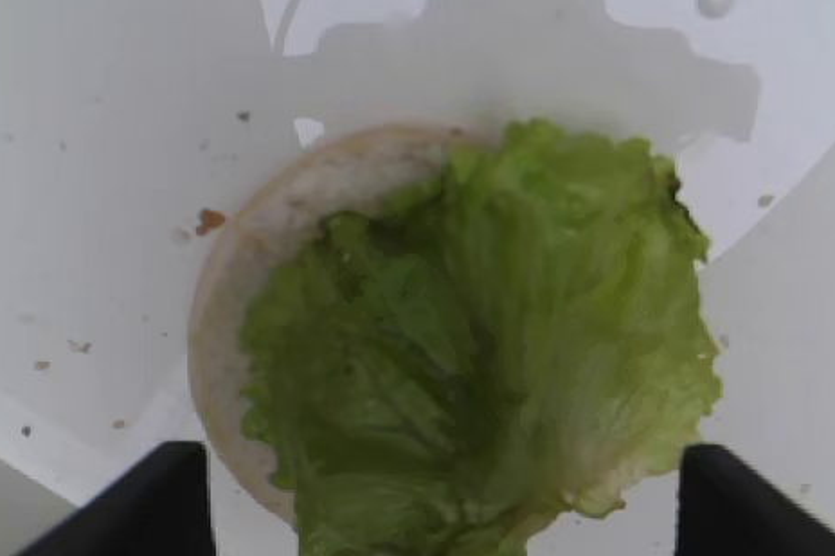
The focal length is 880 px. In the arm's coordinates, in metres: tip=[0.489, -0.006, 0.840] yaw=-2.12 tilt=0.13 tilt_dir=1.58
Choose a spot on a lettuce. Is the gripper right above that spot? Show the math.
Lettuce: at (483, 355)
Spot straight below the gripper: (460, 406)
Error right in the image ≈ 0.003 m
Error up in the image ≈ 0.008 m
Image right, in the arm's axes = (cos(yaw), sin(yaw)) = (cos(-2.12), sin(-2.12)) = (-0.522, -0.853)
Image up, in the arm's axes = (-sin(yaw), cos(yaw)) = (0.853, -0.522)
Move = error right × image right + error up × image up = 0.003 × (-0.522, -0.853) + 0.008 × (0.853, -0.522) = (0.005, -0.007) m
Target = tip + move = (0.489, -0.006) + (0.005, -0.007) = (0.494, -0.013) m
Distance to move = √(0.005² + (-0.007)²) = 0.009 m
Lined up (within 0.02 m)? 0.009 < 0.02, so yes
